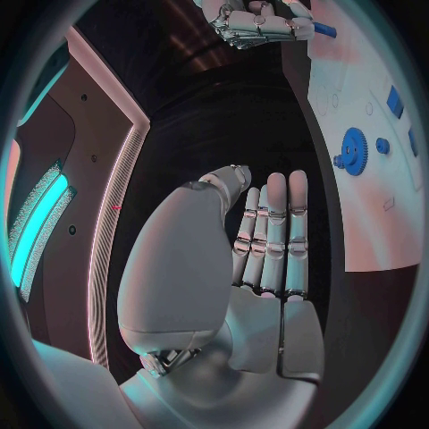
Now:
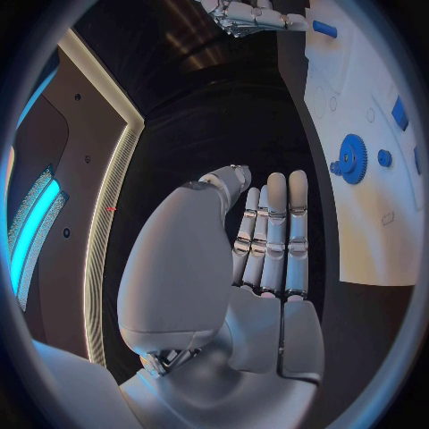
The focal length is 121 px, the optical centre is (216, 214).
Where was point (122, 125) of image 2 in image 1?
[128, 125]
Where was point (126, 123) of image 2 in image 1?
[132, 124]
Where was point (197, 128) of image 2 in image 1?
[203, 128]
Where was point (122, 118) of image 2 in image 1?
[128, 119]
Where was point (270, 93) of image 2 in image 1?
[274, 93]
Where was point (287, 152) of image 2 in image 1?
[291, 151]
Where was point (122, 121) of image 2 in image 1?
[128, 121]
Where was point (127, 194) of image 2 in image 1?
[133, 193]
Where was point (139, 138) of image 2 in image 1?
[145, 138]
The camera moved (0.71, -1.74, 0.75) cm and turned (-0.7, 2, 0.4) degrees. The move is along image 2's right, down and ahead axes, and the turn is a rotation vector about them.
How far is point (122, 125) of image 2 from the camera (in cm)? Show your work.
In image 1: (128, 125)
Lens distortion: too large to triangulate
Estimated depth ~ 113.6 cm
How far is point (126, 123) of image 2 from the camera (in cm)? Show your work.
In image 1: (132, 124)
Lens distortion: too large to triangulate
Estimated depth ~ 116.7 cm
